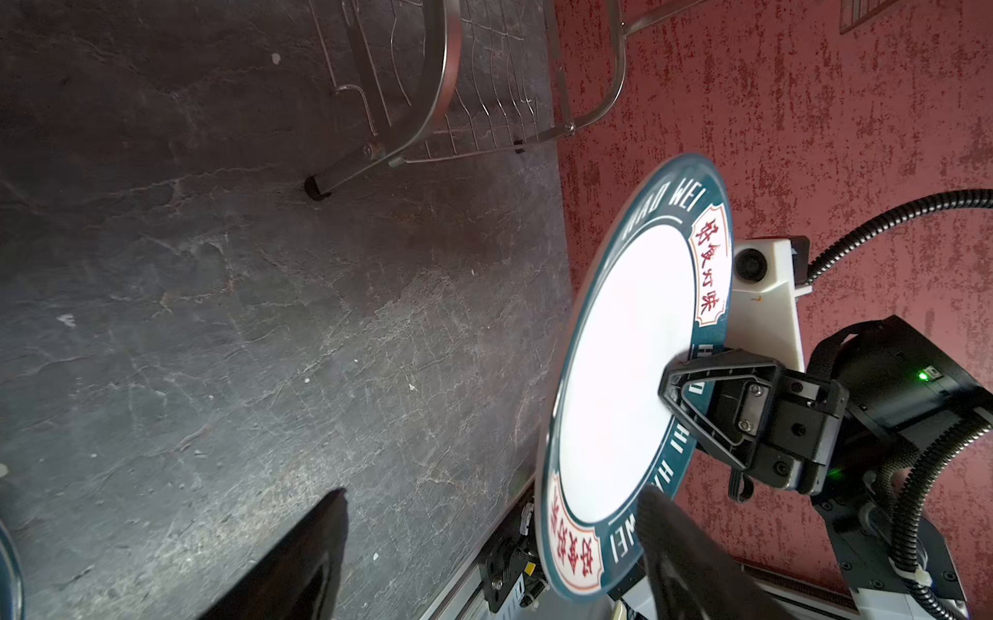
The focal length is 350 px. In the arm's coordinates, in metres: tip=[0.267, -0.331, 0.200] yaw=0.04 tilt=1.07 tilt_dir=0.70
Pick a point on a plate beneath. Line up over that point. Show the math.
Plate beneath: pixel (649, 315)
Spot straight below the gripper: (225, 421)
Offset right in the image ≈ 0.102 m
Offset up in the image ≈ 0.054 m
Image right, in the arm's axes = (cos(yaw), sin(yaw)) = (cos(0.04), sin(0.04)) = (0.999, 0.040)
Image up, in the arm's axes = (-sin(yaw), cos(yaw)) = (-0.040, 0.999)
Move = offset right · image right + offset up · image up = 0.102 · (0.999, 0.040) + 0.054 · (-0.040, 0.999) = (0.100, 0.058) m
Target = tip + move = (0.267, -0.331) + (0.100, 0.058) = (0.367, -0.273) m
Length of the move = √(0.100² + 0.058²) = 0.116 m
Lined up before the move (within 0.02 m)? 0.116 ≥ 0.02, so no
